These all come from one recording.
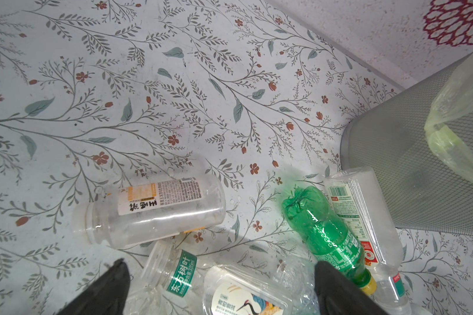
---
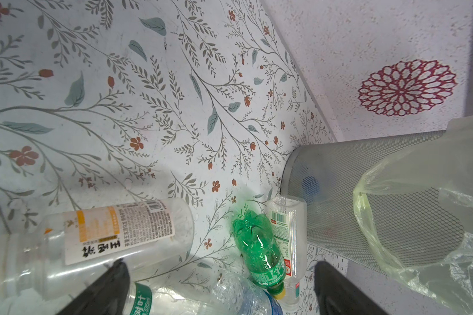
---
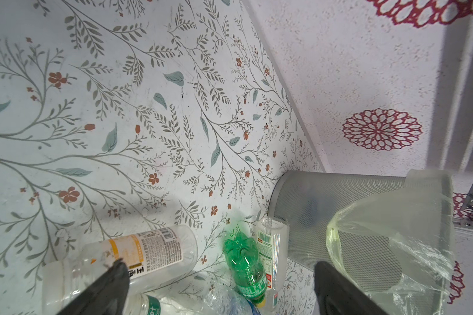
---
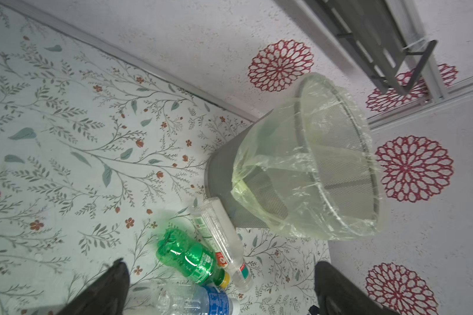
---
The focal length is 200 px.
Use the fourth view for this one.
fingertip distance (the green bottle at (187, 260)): 11.5 inches
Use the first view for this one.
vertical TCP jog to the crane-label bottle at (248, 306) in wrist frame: Down by 4.8 inches
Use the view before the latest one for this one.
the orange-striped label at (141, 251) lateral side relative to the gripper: Left
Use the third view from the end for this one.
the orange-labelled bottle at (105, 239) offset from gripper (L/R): Left by 3.6 inches
